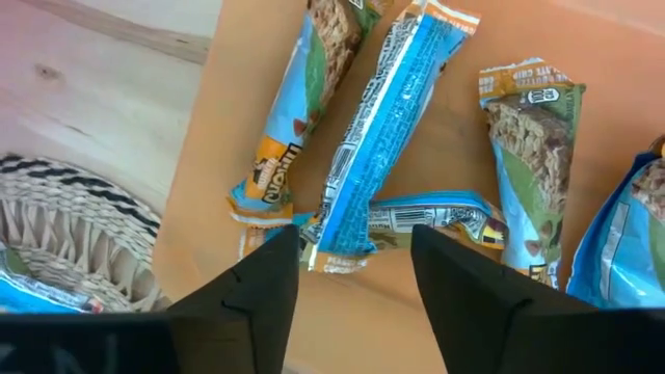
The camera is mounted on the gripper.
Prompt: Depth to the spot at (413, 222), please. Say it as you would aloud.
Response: Six inches

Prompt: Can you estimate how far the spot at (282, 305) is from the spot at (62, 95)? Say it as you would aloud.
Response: Nine inches

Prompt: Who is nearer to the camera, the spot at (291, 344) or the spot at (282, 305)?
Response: The spot at (282, 305)

